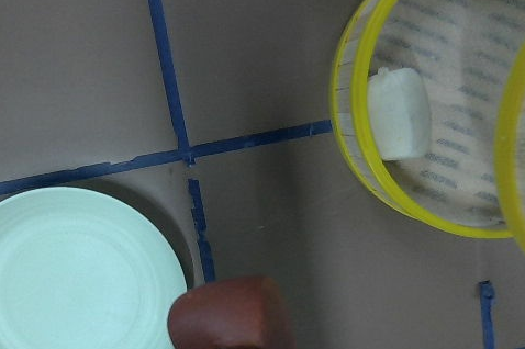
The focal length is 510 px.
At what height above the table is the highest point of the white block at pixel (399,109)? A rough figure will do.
About 0.08 m.
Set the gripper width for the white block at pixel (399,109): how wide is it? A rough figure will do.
About 0.04 m.
